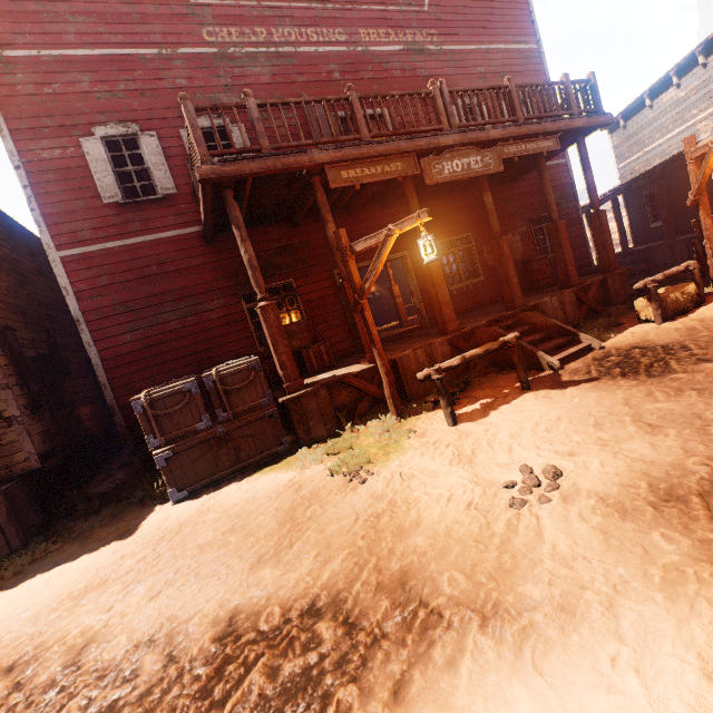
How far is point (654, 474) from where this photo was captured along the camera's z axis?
2.92 meters

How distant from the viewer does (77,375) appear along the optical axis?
10633 millimetres

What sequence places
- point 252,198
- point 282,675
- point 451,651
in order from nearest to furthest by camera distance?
point 451,651 < point 282,675 < point 252,198

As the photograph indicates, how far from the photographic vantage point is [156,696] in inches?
91.9

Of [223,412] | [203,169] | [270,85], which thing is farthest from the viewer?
[270,85]

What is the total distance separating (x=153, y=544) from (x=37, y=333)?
7.71 m

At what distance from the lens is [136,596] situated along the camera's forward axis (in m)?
3.51

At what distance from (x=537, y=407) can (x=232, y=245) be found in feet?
24.5

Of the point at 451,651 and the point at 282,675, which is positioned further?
the point at 282,675

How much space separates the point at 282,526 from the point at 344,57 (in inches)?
462

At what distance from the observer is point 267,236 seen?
898 centimetres

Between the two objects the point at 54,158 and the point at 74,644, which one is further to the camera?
the point at 54,158

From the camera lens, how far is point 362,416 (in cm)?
684

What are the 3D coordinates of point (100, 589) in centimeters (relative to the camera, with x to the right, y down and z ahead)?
(-276, 252, 384)

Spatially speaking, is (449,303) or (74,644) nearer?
(74,644)

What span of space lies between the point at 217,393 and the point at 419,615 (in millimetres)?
4821

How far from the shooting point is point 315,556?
10.5 feet

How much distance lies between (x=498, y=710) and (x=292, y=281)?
8.62 metres

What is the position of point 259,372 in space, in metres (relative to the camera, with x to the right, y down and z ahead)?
(-1.73, 0.29, 6.34)

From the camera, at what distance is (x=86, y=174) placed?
298 inches

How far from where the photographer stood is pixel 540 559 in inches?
95.6

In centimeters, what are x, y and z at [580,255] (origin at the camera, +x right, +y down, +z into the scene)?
(835, -375, 1326)

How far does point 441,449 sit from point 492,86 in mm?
7971
